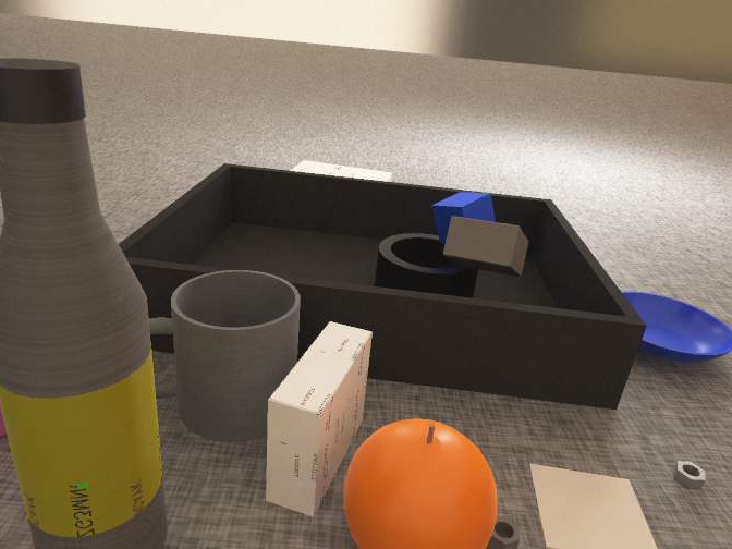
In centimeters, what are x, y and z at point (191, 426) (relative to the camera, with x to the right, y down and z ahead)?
(-11.4, 9.9, 35.7)

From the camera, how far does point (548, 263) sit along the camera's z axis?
607mm

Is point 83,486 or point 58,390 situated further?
point 83,486

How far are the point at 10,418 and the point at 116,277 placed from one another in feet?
0.233

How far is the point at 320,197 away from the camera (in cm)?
67.3

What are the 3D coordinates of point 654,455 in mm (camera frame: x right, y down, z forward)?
(198, 125, 380)

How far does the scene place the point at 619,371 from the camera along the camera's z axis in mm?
409

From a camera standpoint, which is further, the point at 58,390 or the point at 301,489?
the point at 301,489

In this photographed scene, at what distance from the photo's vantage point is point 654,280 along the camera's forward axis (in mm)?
660

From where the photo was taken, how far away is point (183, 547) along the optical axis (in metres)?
0.282

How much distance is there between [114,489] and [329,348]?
0.137 metres

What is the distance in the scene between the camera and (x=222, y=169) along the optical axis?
65.1 centimetres

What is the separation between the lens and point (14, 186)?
186mm

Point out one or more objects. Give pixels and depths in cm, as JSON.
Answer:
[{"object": "mug", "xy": [230, 357], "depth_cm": 32.5}, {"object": "nut", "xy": [508, 531], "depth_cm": 30.7}, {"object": "bottle", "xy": [68, 325], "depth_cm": 19.8}, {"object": "box", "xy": [316, 417], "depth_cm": 27.7}]

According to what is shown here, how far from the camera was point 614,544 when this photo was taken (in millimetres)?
308

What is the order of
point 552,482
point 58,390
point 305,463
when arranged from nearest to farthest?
point 58,390, point 305,463, point 552,482

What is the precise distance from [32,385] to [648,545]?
1.054 ft

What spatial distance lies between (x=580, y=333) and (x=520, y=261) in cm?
9.9
